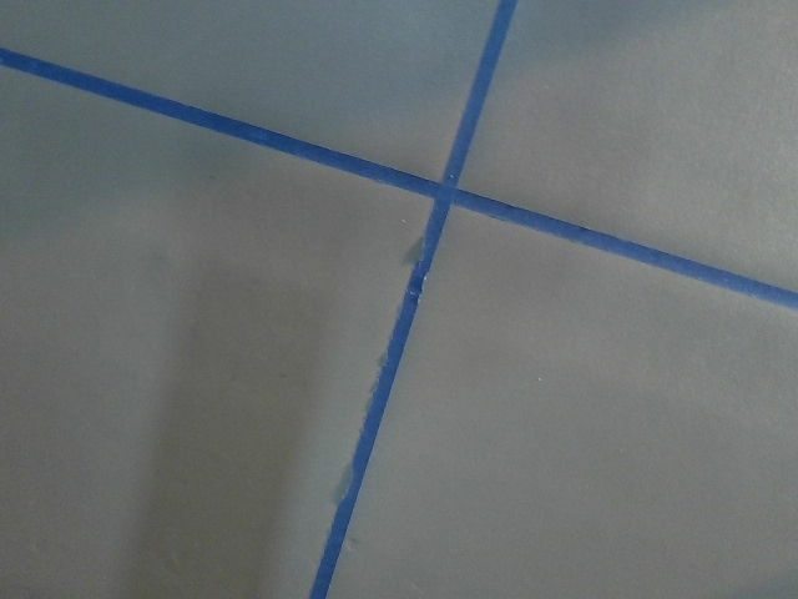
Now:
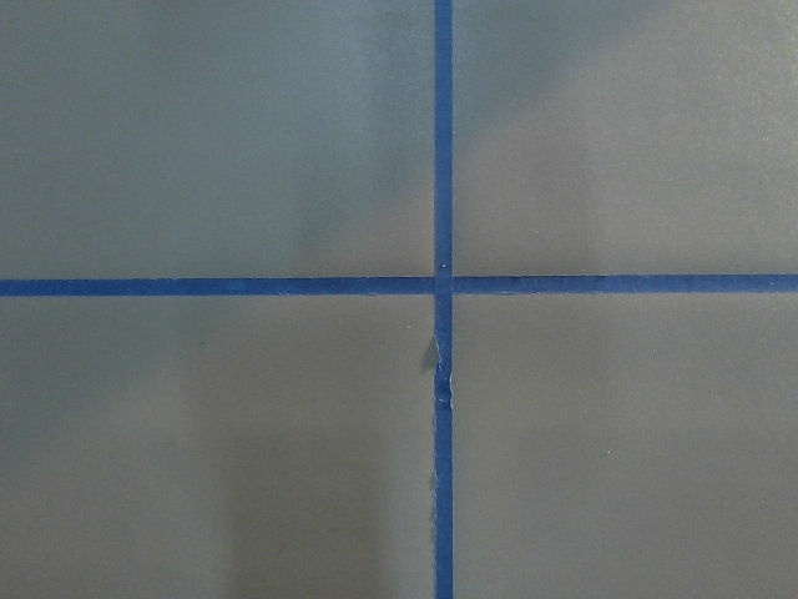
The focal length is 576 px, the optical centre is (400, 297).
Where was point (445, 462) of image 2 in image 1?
[399, 347]
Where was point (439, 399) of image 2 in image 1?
[410, 292]
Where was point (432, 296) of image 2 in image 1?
[432, 200]
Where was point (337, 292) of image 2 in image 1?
[349, 169]
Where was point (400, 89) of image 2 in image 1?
[464, 0]
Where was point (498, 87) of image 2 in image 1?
[552, 28]
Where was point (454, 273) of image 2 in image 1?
[458, 186]
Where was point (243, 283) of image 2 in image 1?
[266, 134]
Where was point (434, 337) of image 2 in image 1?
[423, 237]
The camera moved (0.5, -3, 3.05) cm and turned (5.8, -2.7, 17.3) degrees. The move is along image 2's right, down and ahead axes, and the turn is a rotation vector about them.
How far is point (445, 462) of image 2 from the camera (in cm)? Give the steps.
In image 1: (399, 347)
Lens distortion: small
With the camera's turn undone = (399, 347) rotated by (-5.8, 2.7, -17.3) degrees = (450, 400)
Disparity in y = 400 − 462 = -62 px
Pixels from centre = 400 − 297 = 103 px
Depth = (focal length × move down − pixels from centre × move ahead) / disparity = (576 × (-3) − 103 × 3.05) / (-62) = (-1728 − 314.15) / (-62) = -2042.15 / (-62) = 32.9 cm
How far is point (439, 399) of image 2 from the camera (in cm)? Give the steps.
In image 1: (410, 292)
Lens distortion: small
With the camera's turn undone = (410, 292) rotated by (-5.8, 2.7, -17.3) degrees = (444, 343)
Disparity in y = 343 − 399 = -56 px
Pixels from centre = 343 − 297 = 46 px
Depth = (focal length × move down − pixels from centre × move ahead) / disparity = (576 × (-3) − 46 × 3.05) / (-56) = (-1728 − 140.3) / (-56) = -1868.3 / (-56) = 33.4 cm
